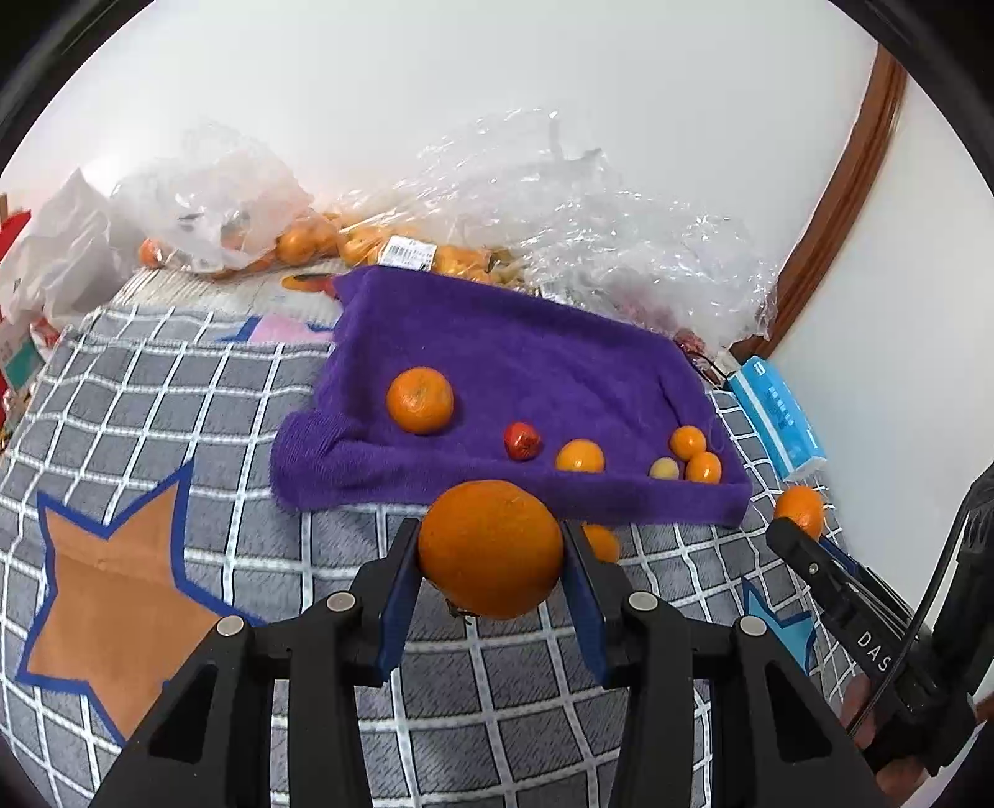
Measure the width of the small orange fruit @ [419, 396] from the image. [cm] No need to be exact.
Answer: I'd estimate 4 centimeters.
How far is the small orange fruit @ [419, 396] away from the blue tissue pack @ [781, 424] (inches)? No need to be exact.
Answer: The distance is about 16 inches.
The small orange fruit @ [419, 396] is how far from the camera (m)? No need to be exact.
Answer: Close to 0.22 meters.
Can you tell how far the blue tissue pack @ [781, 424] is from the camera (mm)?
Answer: It's 359 millimeters away.
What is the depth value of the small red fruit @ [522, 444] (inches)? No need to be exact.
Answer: Somewhere near 9 inches.
